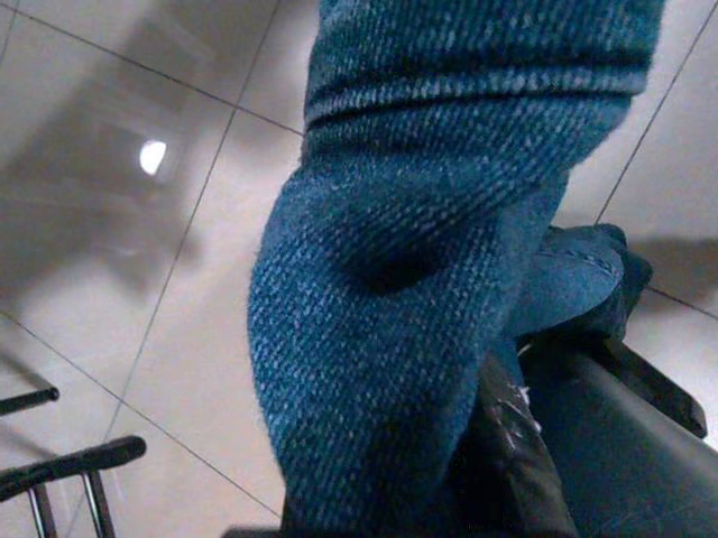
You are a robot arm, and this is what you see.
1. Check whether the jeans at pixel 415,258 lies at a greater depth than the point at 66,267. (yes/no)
no
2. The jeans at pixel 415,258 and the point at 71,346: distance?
Around 1051 mm, point to point.
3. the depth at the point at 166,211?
829 mm, roughly.
